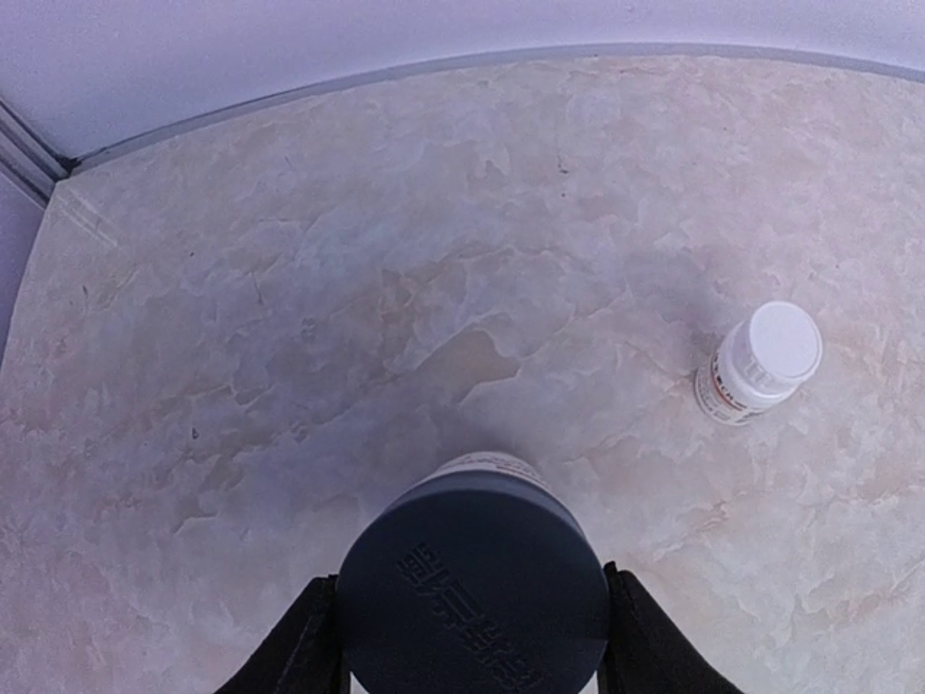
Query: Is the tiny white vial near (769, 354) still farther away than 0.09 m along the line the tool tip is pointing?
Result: no
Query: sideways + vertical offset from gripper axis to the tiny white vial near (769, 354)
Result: 0.098 m to the right and 0.021 m up
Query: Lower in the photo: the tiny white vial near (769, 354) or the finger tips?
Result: the finger tips
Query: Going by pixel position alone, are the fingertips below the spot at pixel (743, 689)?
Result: no
